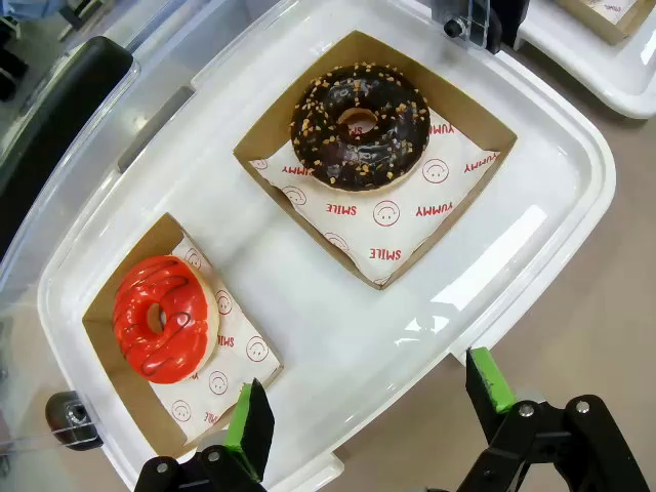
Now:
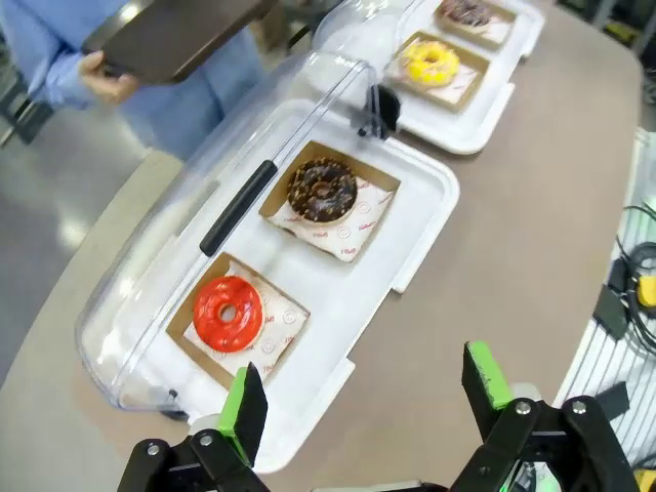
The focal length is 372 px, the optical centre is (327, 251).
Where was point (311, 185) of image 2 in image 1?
[337, 111]
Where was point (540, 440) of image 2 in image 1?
on the gripper
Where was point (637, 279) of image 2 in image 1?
out of view
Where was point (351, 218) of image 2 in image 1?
[406, 189]
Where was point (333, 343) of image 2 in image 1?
[321, 413]
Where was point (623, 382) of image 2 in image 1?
out of view
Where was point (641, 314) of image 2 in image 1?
out of view
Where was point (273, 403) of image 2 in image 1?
hidden
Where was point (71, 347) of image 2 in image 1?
hidden
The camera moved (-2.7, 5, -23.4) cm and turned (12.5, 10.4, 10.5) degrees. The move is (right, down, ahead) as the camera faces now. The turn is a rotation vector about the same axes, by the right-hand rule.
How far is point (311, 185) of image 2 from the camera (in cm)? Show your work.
Same point in image 1: (337, 111)
Lens distortion: small
Without the rotation = (337, 111) rotated by (-12.5, -10.4, -10.5) degrees = (253, 203)
Parallax in x = 253 − 311 = -58 px
Pixels from centre = 253 − 327 = -74 px
Depth = (focal length × move right − pixels from centre × move ahead) / parallax = (372 × (-2.7) − (-74) × (-23.4)) / (-58) = (-1004.4 − 1731.6) / (-58) = -2736 / (-58) = 47.2 cm
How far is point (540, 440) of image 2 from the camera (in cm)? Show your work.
Same point in image 1: it moves with the camera, so can't triangulate
Depth ≈ 8.8 cm
